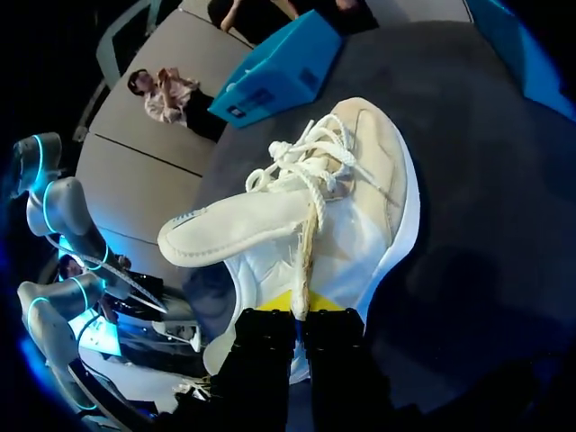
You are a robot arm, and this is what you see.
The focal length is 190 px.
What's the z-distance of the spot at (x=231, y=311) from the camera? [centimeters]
About 34.5 cm

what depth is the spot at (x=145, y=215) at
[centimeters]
About 133.6 cm

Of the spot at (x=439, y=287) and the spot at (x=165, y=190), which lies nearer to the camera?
The spot at (x=439, y=287)

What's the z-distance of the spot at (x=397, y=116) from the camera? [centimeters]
About 21.2 cm

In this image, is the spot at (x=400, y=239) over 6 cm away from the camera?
Yep

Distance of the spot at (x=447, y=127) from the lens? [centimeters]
About 15.9 cm

